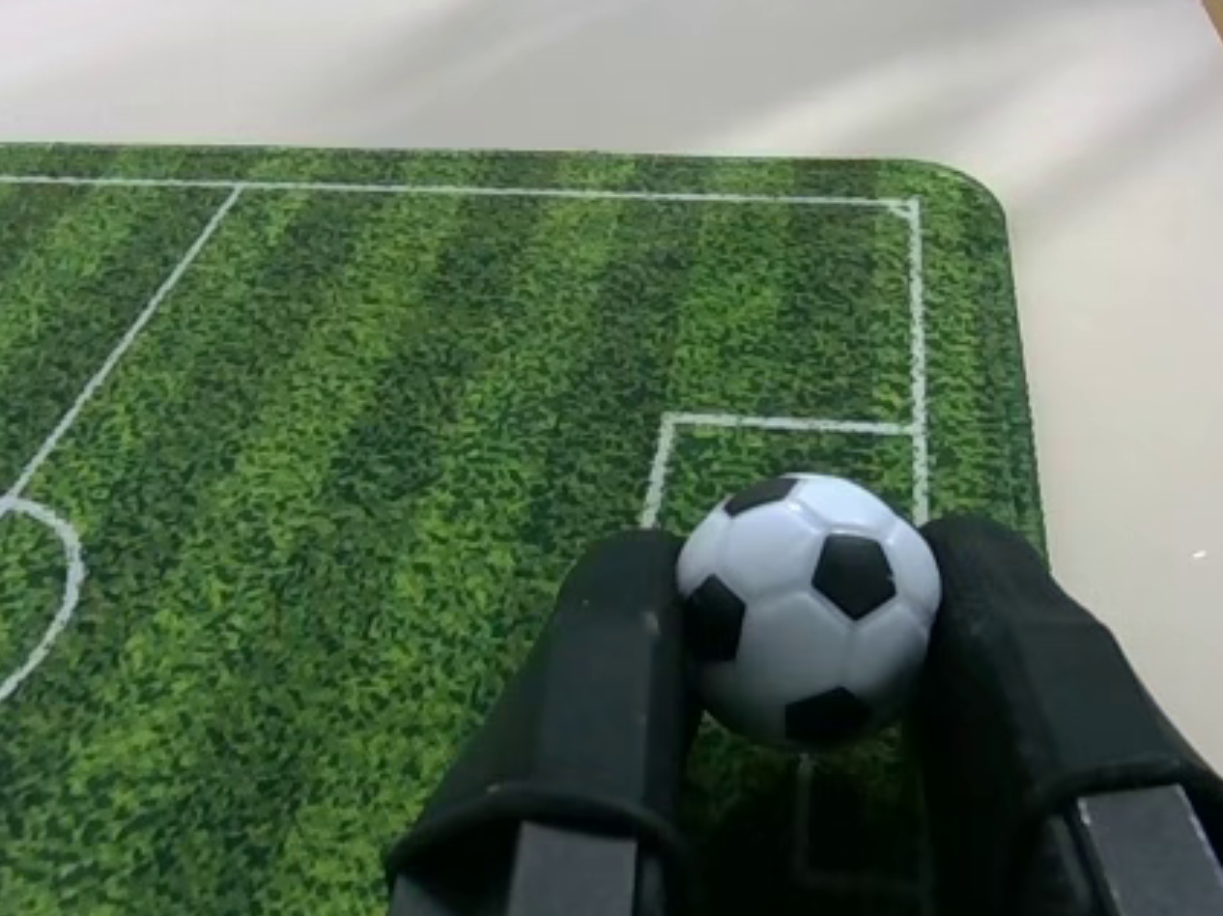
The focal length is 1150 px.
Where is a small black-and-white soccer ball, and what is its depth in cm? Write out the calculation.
Pixel: (804, 610)
Edge pixels: (785, 477), (843, 740)
Span in pixels = sqrt((843 - 785)**2 + (740 - 477)**2) = 269 px
Physical span ~ 2.1 cm
Distance from the camera = focal length * physical span / span in pixels = 1150 * 2.1 / 269 = 9.0 cm
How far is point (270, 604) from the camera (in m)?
0.12
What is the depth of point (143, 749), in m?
0.11
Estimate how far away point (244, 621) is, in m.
0.12
